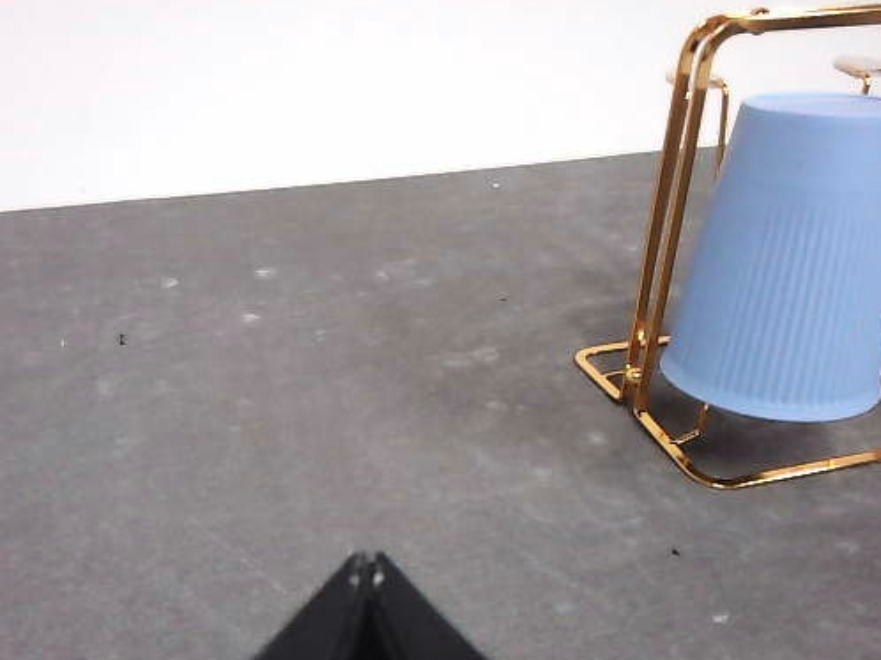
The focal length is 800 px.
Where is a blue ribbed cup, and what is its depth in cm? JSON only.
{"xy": [781, 328], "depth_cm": 29.4}
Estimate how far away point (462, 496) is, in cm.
34.3
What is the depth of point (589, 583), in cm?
29.8
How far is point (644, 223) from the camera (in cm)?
61.0
